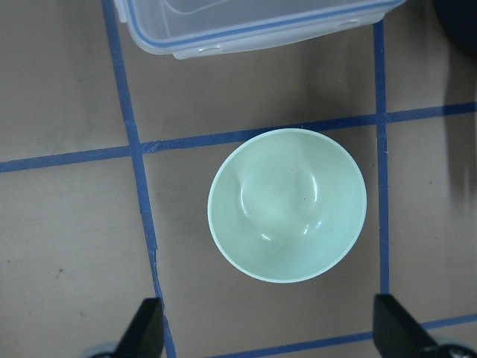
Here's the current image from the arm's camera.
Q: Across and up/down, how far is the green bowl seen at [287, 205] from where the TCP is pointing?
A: Move the gripper 3.5 cm right and 1.1 cm up.
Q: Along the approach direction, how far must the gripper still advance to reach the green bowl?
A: I'd say 18.7 cm.
